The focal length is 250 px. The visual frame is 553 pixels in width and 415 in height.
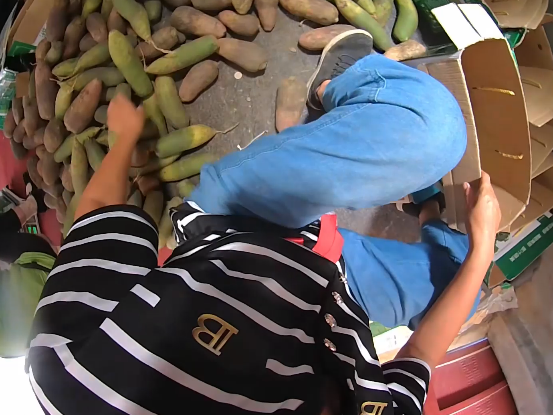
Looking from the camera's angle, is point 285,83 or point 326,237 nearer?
point 326,237

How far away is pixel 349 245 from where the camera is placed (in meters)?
0.465

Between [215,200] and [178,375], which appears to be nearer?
[178,375]

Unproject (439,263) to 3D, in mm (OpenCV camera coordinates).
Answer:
(306, 107, 379)

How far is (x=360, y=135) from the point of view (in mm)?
213

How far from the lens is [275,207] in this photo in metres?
0.308

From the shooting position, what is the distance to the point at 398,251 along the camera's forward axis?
1.440ft

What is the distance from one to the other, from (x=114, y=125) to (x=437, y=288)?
0.704 m

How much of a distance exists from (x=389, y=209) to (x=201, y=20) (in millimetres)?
783

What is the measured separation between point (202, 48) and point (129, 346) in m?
0.588

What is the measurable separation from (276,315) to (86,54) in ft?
2.285

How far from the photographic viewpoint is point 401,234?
30.23 inches

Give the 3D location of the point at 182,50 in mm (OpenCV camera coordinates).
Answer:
(-227, -381, 479)

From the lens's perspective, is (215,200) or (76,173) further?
(76,173)

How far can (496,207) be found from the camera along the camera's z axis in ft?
0.898

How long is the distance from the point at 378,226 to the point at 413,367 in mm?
561

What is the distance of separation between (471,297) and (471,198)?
16.0 cm

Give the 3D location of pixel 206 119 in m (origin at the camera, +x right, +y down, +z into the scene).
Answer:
(-0.195, -0.246, 0.639)

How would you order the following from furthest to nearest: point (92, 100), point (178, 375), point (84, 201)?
point (92, 100), point (84, 201), point (178, 375)

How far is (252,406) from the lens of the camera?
126 mm

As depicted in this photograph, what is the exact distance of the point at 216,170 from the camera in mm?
364

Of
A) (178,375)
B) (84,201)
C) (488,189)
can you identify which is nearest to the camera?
(178,375)

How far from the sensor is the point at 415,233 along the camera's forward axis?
0.748m
